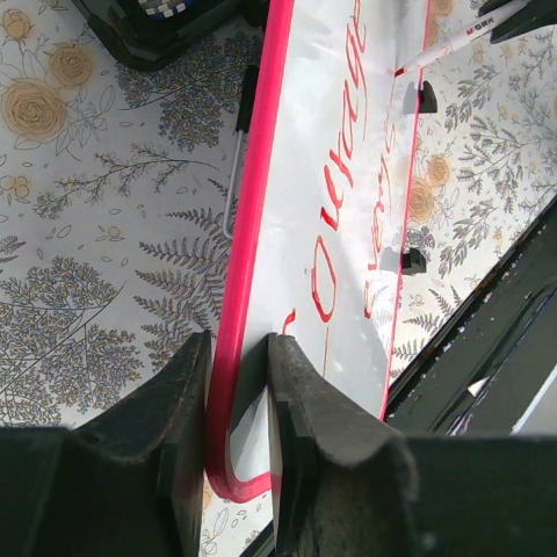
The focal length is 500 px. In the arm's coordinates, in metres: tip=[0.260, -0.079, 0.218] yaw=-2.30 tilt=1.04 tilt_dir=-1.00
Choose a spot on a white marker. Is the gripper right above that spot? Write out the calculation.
White marker: at (479, 28)
Going straight down, the gripper lands at: (244, 346)
Offset right in the image ≈ 0.170 m
Offset up in the image ≈ 0.181 m
Image right, in the arm's axes = (cos(yaw), sin(yaw)) = (cos(-2.30), sin(-2.30)) = (-0.666, -0.746)
Image up, in the arm's axes = (-sin(yaw), cos(yaw)) = (0.746, -0.666)
Move = offset right * image right + offset up * image up = 0.170 * (-0.666, -0.746) + 0.181 * (0.746, -0.666) = (0.022, -0.247) m
New position = tip + move = (0.260, -0.079) + (0.022, -0.247) = (0.282, -0.326) m
Length of the move = sqrt(0.022^2 + (-0.247)^2) = 0.248 m
Lined up (within 0.02 m)? 0.248 >= 0.02, so no
